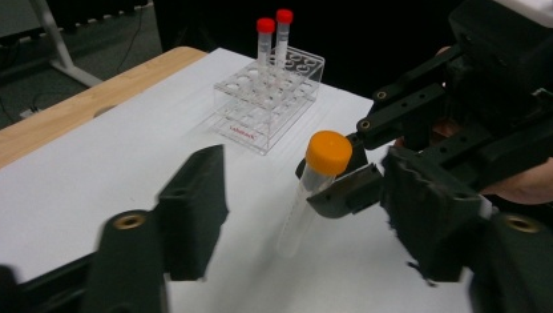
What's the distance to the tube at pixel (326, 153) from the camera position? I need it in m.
0.131 meters
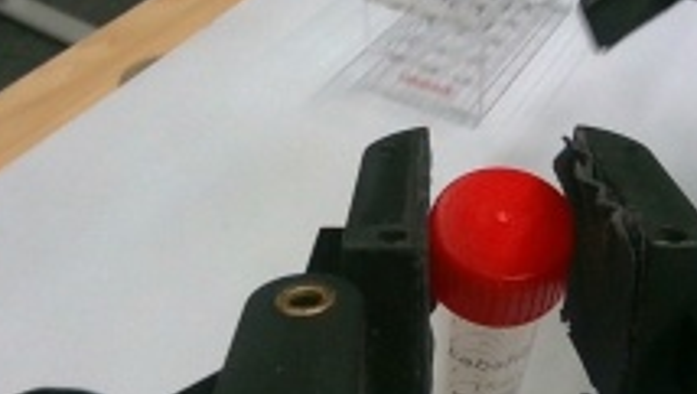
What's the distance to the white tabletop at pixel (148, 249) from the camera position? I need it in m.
0.388 meters
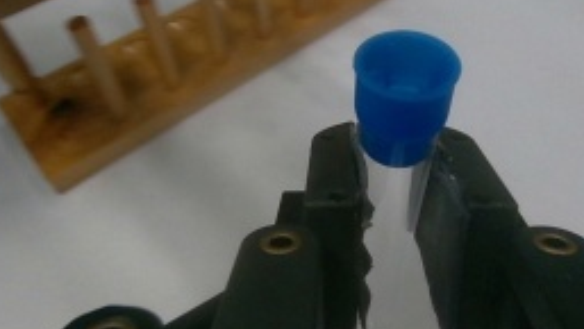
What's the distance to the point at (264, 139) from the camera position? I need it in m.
0.264 meters
